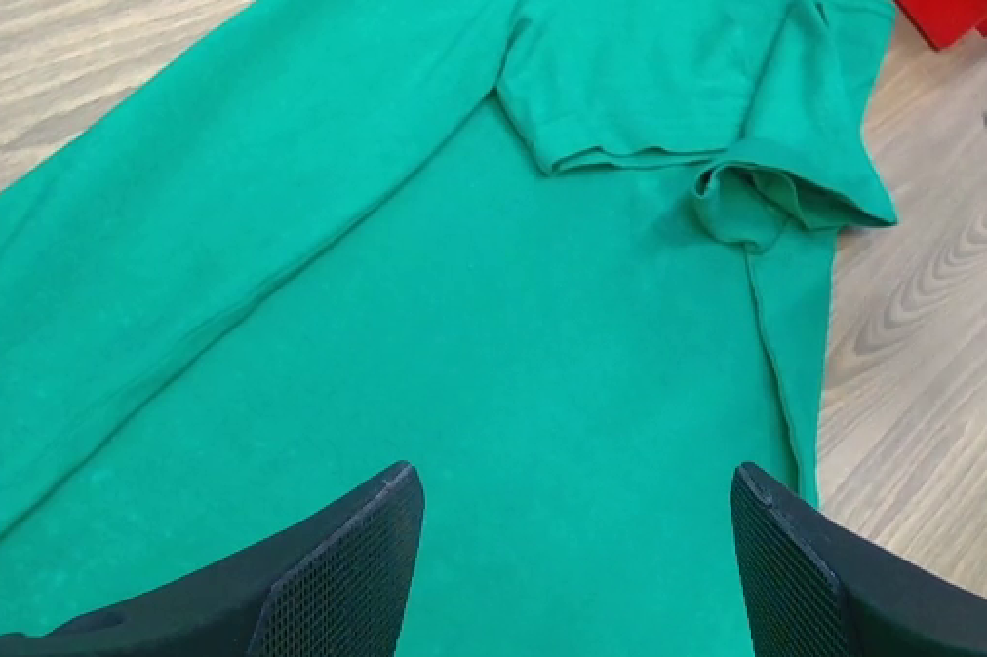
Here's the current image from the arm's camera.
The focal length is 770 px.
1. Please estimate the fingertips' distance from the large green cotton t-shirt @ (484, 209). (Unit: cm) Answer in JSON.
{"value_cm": 23.9}
